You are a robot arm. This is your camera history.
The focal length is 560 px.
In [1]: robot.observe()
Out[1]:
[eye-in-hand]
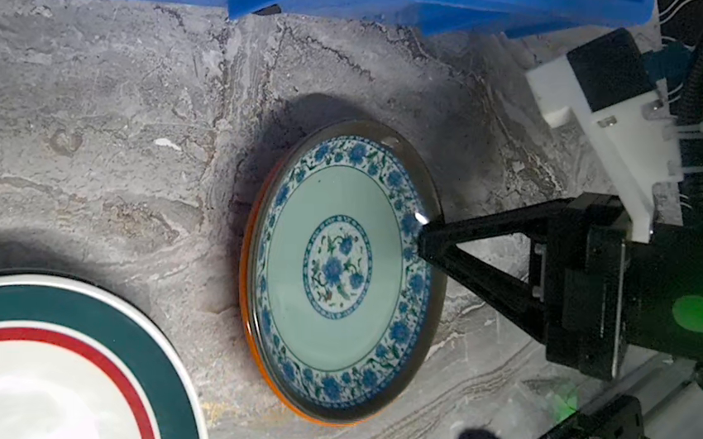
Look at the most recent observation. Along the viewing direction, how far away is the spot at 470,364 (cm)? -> 44 cm
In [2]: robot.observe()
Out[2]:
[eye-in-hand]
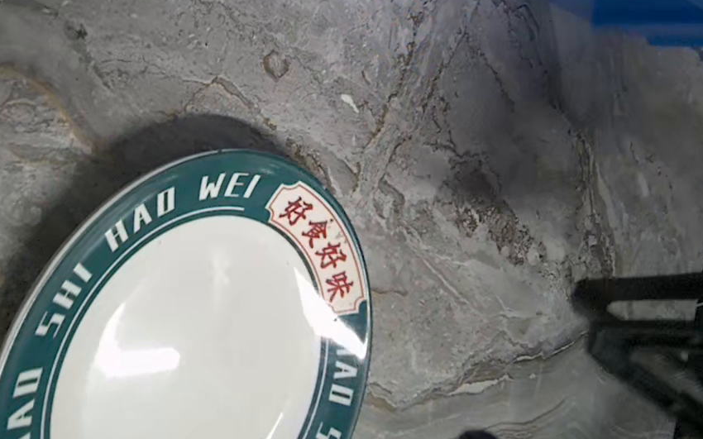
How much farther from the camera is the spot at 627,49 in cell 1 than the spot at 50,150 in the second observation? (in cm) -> 14 cm
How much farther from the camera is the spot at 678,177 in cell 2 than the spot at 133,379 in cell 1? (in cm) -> 40 cm
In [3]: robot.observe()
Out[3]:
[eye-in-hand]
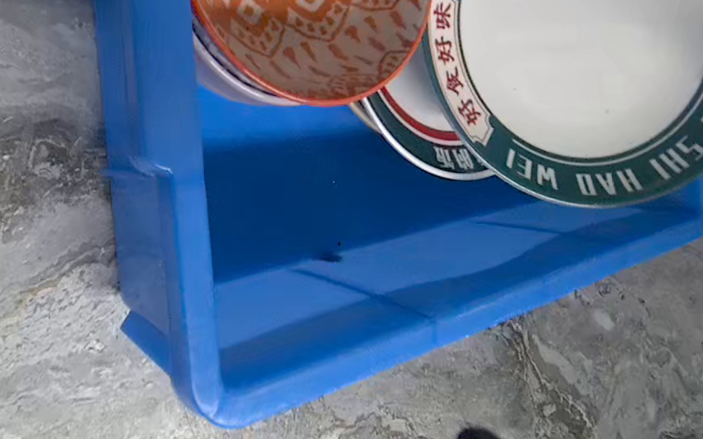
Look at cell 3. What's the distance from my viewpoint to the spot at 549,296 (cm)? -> 30 cm
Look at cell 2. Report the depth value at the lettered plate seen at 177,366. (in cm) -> 21 cm
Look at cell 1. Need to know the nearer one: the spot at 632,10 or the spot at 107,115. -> The spot at 107,115
